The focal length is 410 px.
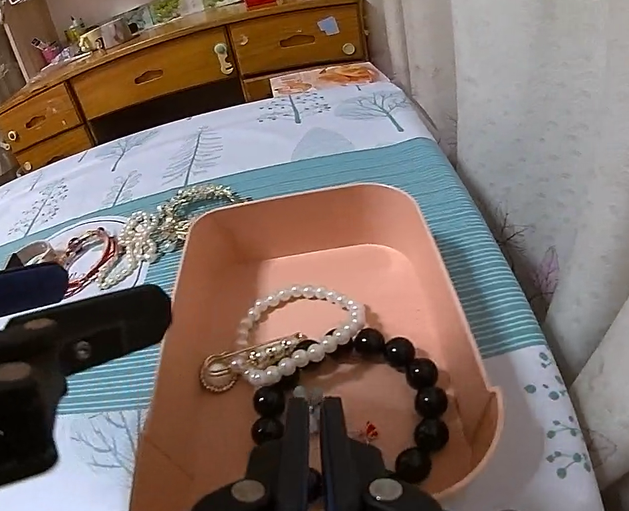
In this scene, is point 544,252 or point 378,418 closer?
point 378,418

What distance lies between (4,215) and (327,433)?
559mm

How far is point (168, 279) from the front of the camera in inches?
10.63

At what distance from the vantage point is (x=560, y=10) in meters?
0.23

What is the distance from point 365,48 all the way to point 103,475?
1.07 meters

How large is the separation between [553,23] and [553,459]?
0.992 ft

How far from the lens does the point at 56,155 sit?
1.11m

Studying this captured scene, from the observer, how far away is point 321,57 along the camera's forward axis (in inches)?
38.71

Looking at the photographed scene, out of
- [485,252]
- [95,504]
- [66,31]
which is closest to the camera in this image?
[95,504]

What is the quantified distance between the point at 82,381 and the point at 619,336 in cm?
30.7

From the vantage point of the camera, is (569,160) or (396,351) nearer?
(396,351)

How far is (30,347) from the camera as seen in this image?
0.07m

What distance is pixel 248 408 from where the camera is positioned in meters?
0.18

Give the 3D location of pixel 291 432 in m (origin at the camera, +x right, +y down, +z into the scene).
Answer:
(-0.006, 0.045, 0.097)

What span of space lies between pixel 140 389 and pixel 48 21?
1744 mm

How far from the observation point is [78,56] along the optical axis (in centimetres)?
118.1

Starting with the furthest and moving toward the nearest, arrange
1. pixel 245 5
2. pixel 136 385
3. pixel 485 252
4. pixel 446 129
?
pixel 245 5 → pixel 446 129 → pixel 485 252 → pixel 136 385

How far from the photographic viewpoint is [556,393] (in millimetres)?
162

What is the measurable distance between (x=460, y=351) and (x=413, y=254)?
0.09 metres

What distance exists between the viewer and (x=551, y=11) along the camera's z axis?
0.774 ft

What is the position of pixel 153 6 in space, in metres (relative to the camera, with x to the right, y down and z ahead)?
(-0.607, -0.981, 1.280)

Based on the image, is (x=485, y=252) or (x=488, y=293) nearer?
(x=488, y=293)

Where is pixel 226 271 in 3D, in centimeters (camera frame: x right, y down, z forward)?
(-5.4, 0.9, 24.9)
